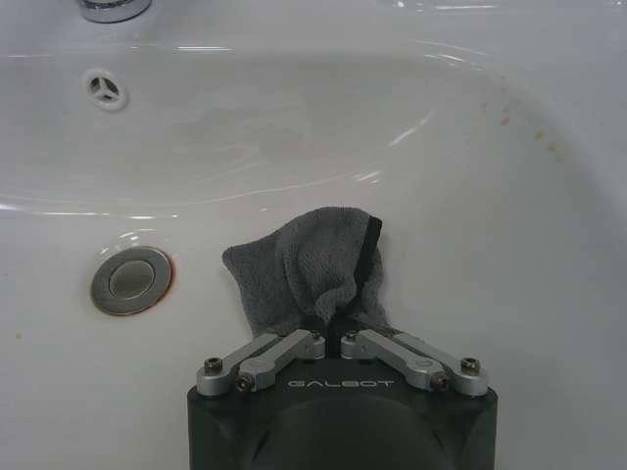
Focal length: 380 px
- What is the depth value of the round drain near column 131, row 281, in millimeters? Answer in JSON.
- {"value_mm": 279}
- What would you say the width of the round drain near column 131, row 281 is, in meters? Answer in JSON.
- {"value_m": 0.059}
